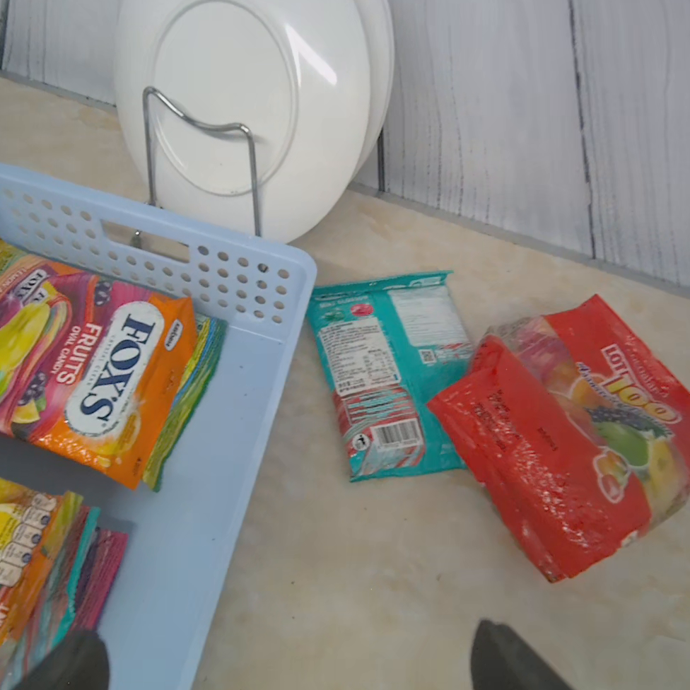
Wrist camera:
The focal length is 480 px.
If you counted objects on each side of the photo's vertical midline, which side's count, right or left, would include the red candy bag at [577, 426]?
Right
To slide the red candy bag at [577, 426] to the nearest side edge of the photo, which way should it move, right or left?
Right
